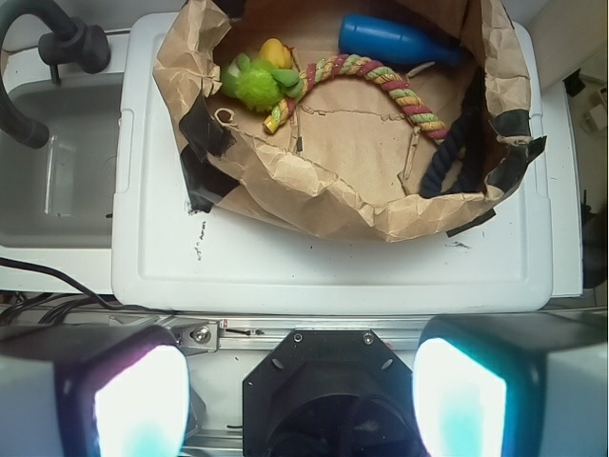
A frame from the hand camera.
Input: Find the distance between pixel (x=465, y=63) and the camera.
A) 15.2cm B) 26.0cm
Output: B) 26.0cm
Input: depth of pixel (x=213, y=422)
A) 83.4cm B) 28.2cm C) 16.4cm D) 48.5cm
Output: B) 28.2cm
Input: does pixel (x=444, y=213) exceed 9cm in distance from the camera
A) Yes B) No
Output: A) Yes
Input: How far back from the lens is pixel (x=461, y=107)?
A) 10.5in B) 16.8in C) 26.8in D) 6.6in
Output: A) 10.5in
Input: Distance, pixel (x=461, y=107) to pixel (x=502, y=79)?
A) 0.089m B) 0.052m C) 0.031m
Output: A) 0.089m
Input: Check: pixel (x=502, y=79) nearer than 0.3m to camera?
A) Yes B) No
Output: A) Yes
